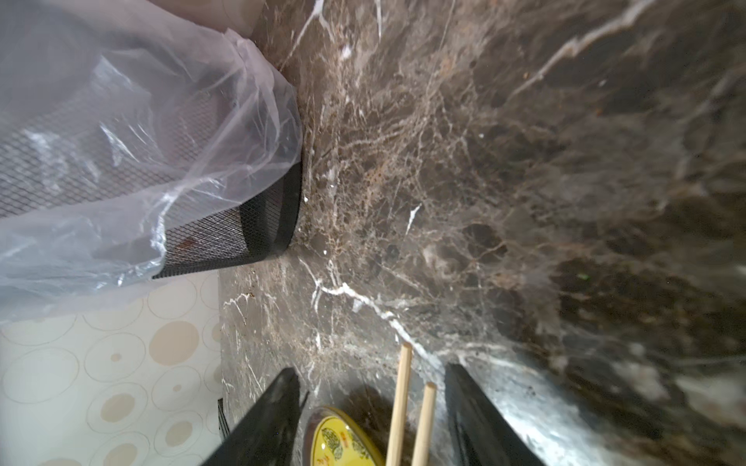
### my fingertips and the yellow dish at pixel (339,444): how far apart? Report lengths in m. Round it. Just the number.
0.13

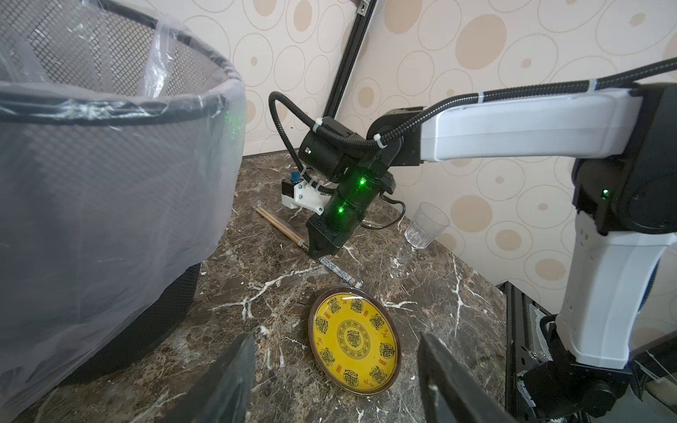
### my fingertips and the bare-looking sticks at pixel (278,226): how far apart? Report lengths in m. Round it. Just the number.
0.40

